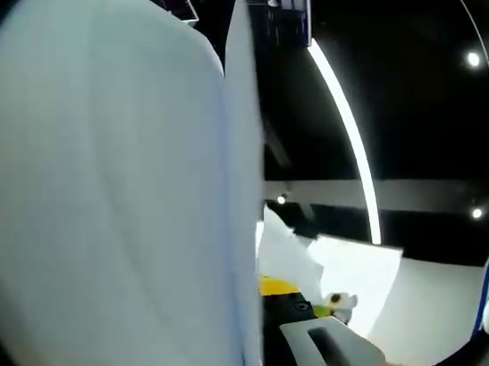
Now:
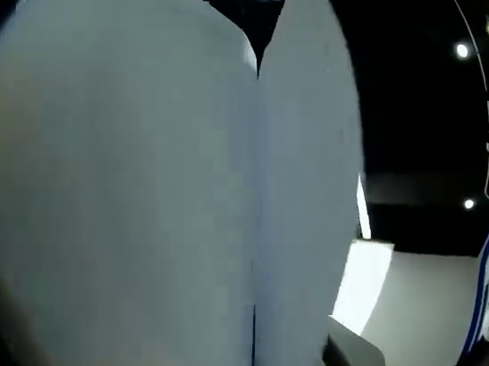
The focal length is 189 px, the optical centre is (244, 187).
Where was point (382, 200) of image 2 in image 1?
[393, 205]
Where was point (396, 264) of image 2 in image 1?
[404, 270]
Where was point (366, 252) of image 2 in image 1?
[374, 256]
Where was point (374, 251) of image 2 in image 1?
[381, 256]
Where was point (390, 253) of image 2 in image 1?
[398, 258]
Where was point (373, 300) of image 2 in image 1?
[379, 305]
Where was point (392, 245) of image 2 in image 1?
[400, 252]
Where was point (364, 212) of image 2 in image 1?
[375, 218]
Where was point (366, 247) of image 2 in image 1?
[373, 252]
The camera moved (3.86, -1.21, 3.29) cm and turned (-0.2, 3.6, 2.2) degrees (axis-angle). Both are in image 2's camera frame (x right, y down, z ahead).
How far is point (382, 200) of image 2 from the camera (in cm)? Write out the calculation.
Match in image 1: (393, 205)
Lens distortion: too large to triangulate
Depth ≈ 218.5 cm
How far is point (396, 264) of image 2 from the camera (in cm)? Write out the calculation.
Match in image 1: (404, 270)
Lens distortion: too large to triangulate
Depth ≈ 192.5 cm
